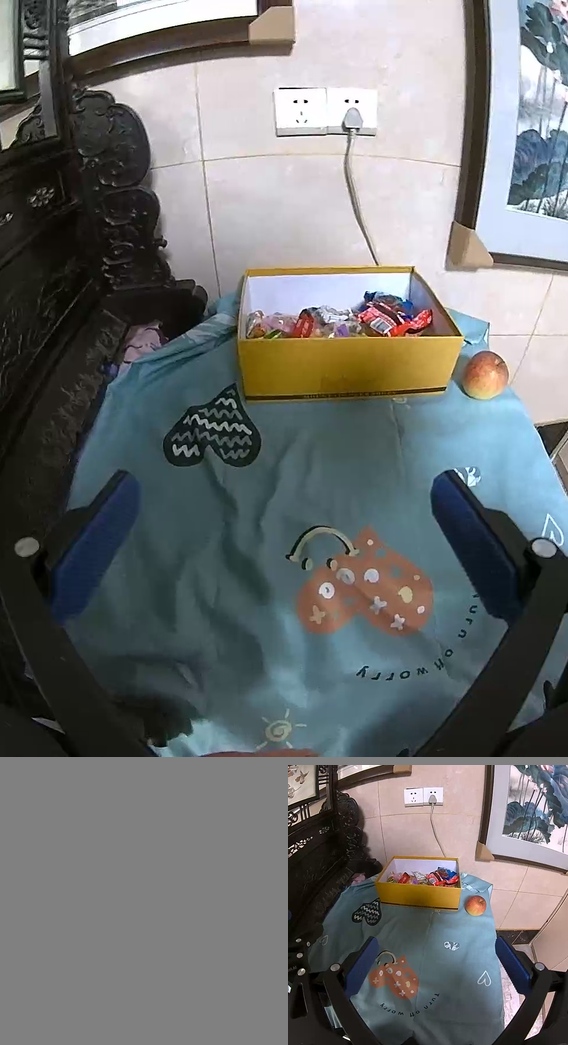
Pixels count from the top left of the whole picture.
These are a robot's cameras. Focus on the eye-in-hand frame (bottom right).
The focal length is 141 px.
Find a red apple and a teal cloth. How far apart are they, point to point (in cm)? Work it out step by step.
Red apple: at (476, 905), depth ≈ 50.2 cm
Teal cloth: at (439, 931), depth ≈ 49.1 cm
Gap across the image ≈ 16.0 cm
Depth gap = 50.2 - 49.1 = 1.1 cm
Straight-line distance = sqrt(gap across the image^2 + depth gap^2) = sqrt(16.0^2 + 1.1^2) = 16.0 cm
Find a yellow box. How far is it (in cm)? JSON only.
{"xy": [420, 895], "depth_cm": 51.9}
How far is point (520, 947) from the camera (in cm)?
120.9
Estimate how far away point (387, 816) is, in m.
0.562
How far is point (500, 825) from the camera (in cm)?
52.1
